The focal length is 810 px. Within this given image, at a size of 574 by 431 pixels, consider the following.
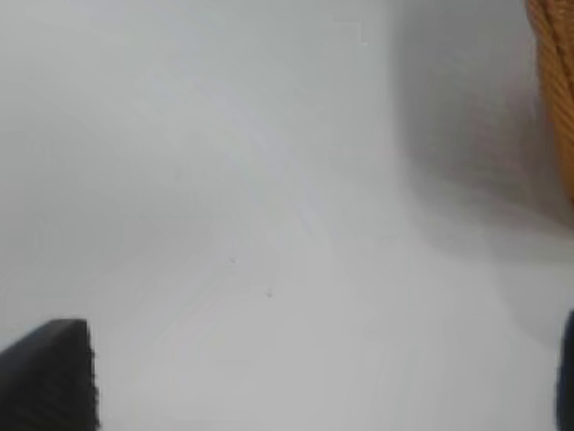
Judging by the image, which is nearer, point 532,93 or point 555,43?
point 555,43

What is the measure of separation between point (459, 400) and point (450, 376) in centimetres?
1.3

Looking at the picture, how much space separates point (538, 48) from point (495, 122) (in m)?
0.070

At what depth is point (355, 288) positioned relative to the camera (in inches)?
16.68

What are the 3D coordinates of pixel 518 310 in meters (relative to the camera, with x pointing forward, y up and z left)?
(0.415, -0.049, -0.119)

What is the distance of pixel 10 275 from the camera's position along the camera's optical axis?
0.429m

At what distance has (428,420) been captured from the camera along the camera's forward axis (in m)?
0.375

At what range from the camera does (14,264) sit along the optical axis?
43.3 cm

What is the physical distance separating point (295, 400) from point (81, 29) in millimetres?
307

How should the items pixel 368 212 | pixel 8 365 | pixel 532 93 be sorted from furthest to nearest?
pixel 532 93, pixel 368 212, pixel 8 365

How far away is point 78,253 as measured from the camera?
0.438 meters

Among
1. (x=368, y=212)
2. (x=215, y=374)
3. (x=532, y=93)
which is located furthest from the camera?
(x=532, y=93)

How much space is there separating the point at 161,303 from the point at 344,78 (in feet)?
0.657

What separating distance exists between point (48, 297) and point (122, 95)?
5.96 inches

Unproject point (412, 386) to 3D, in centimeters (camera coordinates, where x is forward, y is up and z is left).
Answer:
(38.7, -8.1, -6.0)

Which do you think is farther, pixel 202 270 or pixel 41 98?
pixel 41 98

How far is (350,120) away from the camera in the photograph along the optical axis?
502mm

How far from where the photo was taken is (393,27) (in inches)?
22.07

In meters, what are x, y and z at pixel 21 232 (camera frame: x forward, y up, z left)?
(0.447, -0.009, 0.141)

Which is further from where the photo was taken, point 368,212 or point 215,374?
point 368,212

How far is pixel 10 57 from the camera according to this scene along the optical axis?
1.759 ft

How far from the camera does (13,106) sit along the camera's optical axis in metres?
0.508

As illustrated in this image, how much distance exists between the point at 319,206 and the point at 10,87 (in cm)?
21.2
